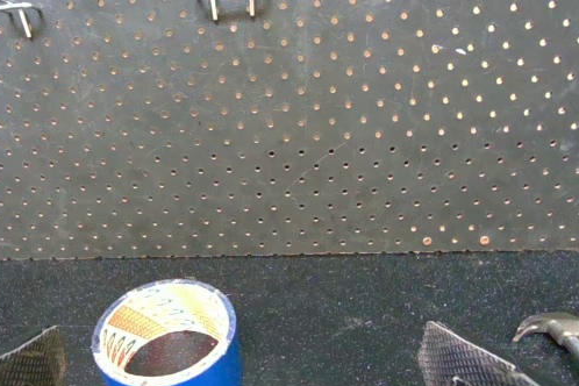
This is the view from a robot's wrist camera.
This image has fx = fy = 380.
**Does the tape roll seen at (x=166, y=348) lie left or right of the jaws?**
Left

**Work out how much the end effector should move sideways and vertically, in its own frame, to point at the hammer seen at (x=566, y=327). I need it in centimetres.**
22.1 centimetres right; 12.0 centimetres down

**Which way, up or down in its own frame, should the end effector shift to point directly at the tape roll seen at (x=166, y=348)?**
Down

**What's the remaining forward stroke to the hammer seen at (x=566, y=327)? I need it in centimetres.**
Approximately 12.4 centimetres

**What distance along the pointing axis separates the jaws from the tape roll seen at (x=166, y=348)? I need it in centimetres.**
Approximately 13.0 centimetres

